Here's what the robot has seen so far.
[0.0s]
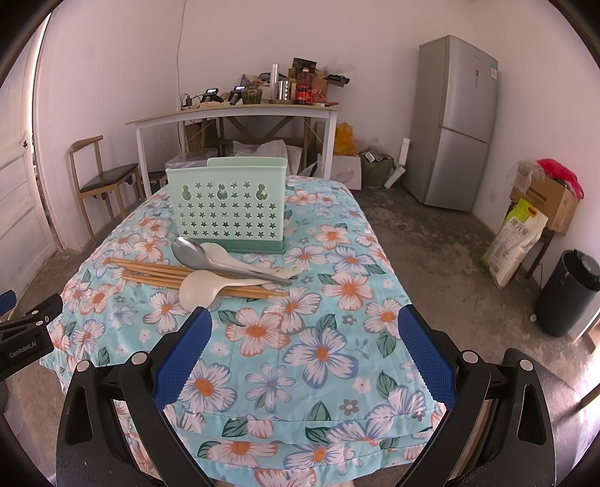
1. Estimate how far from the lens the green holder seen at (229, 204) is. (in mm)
324 millimetres
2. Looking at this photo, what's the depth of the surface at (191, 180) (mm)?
299 millimetres
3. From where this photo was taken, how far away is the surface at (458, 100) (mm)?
1251 millimetres
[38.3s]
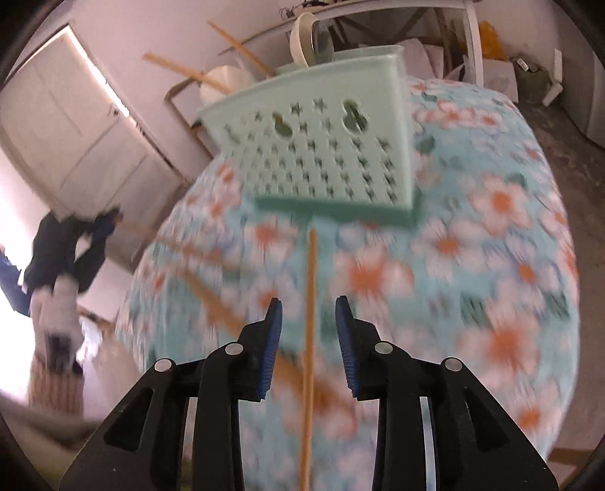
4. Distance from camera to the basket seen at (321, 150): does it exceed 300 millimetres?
no
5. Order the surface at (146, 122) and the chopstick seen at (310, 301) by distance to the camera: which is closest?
the chopstick seen at (310, 301)
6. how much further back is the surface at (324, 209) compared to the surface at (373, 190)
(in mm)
42 millimetres
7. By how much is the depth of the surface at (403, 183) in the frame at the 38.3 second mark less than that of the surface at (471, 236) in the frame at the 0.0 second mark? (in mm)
1328 millimetres
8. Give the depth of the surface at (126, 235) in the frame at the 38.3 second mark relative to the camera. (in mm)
1345 millimetres
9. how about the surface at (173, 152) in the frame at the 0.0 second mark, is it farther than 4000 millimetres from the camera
no
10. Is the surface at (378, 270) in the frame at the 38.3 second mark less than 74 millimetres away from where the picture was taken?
no
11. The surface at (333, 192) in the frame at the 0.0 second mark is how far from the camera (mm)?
558 millimetres
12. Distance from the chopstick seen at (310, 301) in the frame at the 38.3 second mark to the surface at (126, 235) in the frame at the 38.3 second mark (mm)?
1809 millimetres
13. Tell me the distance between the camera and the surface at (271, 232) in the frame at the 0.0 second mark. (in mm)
352 millimetres
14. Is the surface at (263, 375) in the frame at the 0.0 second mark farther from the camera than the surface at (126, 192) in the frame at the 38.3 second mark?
no
